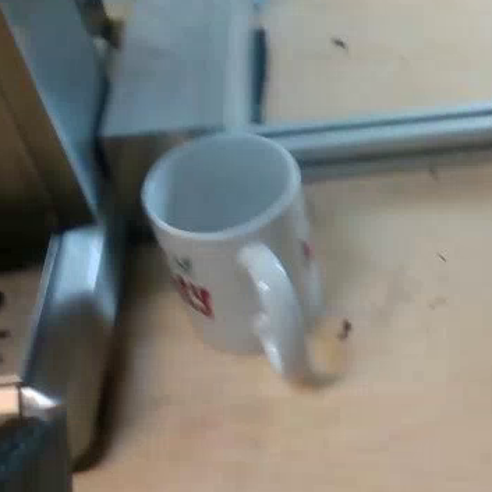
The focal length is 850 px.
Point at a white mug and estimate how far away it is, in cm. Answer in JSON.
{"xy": [232, 243], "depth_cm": 41.6}
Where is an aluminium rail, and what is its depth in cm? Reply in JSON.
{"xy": [424, 130], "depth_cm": 55.7}
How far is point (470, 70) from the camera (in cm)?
65.3
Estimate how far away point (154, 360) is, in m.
0.49
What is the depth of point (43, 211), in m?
0.49
